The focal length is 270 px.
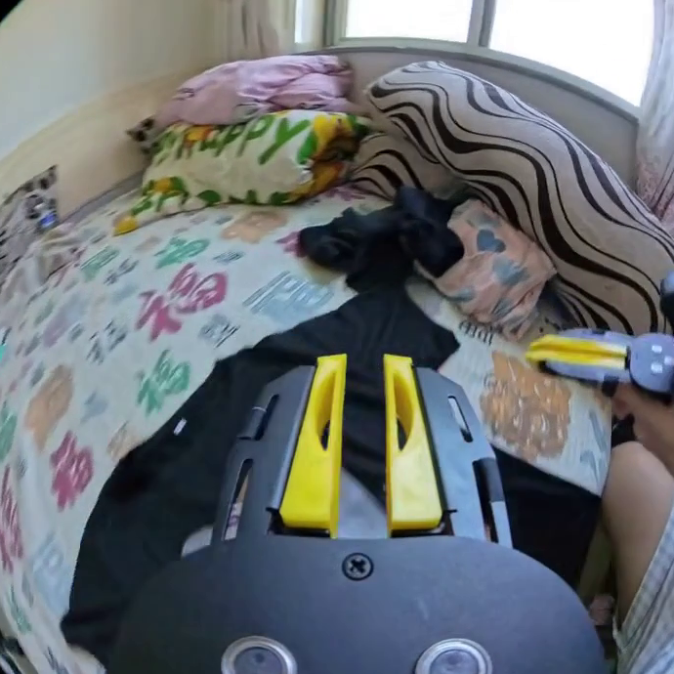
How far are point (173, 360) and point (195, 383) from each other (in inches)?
3.46

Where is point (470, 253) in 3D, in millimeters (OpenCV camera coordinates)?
(303, -197, 573)

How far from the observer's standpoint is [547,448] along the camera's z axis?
1.227ft

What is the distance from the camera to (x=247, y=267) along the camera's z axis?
71.1 centimetres

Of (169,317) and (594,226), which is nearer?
(594,226)

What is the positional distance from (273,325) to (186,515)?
1.265ft

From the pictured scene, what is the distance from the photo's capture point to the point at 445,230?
598 millimetres

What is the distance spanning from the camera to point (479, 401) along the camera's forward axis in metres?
0.445

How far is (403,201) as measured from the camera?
0.583 m

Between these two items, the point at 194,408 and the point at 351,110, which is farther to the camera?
the point at 351,110

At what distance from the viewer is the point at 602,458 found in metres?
0.340

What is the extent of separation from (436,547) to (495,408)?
1.575 ft

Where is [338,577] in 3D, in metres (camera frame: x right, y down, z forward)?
(-0.001, 0.047, 0.042)

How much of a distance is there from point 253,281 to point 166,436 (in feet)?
1.328

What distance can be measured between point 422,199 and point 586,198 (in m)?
0.382

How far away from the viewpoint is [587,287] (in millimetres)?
449

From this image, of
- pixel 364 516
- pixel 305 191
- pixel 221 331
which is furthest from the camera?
pixel 305 191

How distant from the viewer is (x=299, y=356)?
19.60 inches

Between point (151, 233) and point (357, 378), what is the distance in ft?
3.290

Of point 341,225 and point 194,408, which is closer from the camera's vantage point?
point 194,408

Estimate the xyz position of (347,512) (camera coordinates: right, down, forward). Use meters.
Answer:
(0.009, 0.244, 0.338)

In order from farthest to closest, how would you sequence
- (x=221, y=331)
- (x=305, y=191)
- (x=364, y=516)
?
(x=305, y=191), (x=221, y=331), (x=364, y=516)

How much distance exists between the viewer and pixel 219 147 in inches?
37.11
